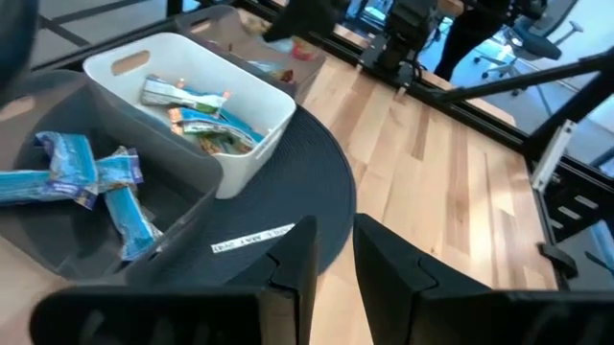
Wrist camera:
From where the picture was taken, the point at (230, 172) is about 12.3 inches away.
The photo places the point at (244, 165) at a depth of 12.3 inches.
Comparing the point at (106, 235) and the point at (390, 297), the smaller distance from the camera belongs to the point at (390, 297).
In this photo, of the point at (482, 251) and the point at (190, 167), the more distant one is the point at (482, 251).
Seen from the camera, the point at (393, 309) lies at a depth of 2.7 inches.
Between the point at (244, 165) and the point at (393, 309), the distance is 10.3 inches.
